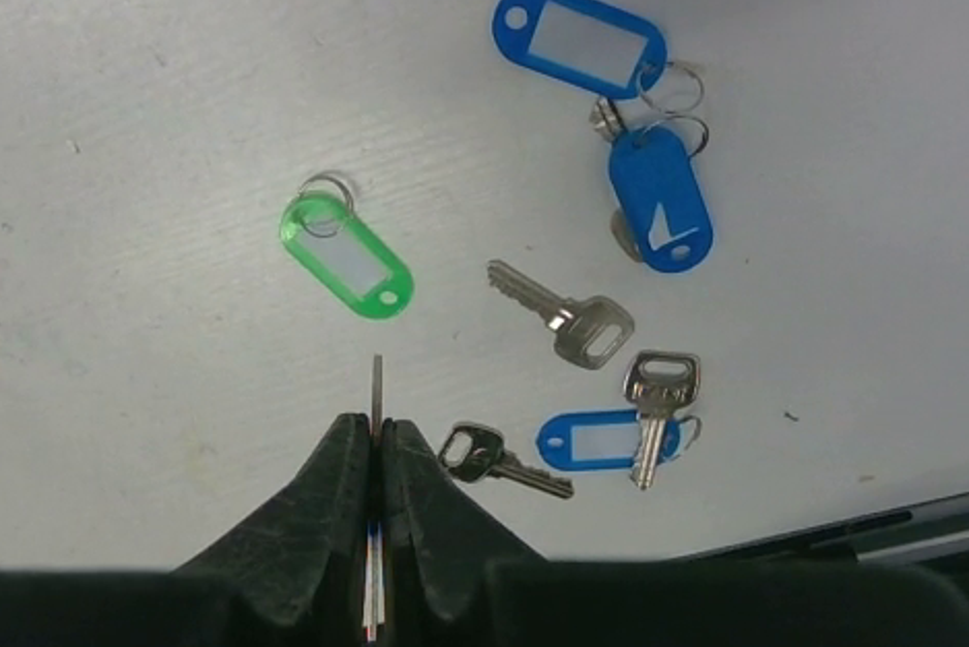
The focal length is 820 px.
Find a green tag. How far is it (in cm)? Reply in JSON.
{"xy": [323, 236], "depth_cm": 25.2}
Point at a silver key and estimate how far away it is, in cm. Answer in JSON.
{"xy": [594, 325], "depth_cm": 26.5}
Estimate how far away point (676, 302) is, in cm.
25.9
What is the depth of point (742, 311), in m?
0.260
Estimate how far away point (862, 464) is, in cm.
28.8
